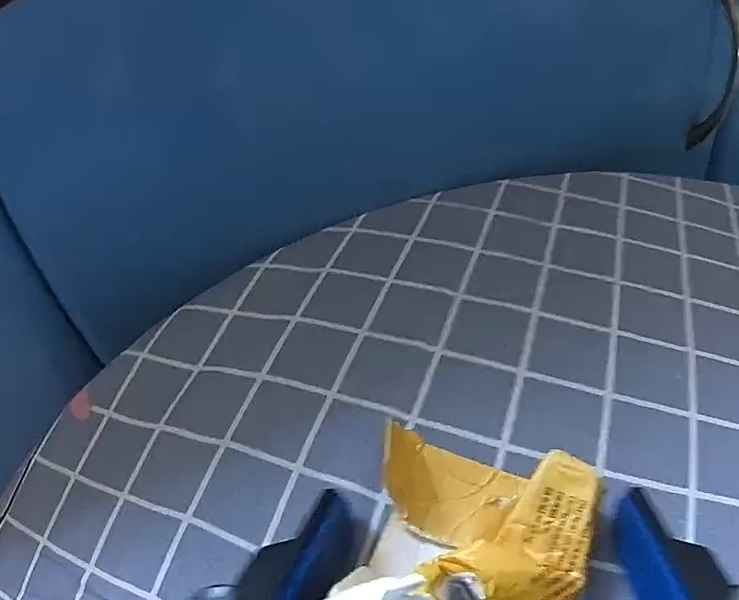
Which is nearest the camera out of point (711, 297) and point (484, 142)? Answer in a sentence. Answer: It's point (711, 297).
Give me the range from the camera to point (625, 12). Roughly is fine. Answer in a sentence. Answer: Its depth is about 192 mm.
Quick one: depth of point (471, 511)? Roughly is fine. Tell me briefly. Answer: 111 mm or so.
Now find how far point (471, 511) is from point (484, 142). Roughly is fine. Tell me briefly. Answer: Close to 168 mm.
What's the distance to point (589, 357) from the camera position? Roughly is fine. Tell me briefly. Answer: Approximately 145 mm.
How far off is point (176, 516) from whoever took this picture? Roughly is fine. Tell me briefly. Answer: 131 mm.
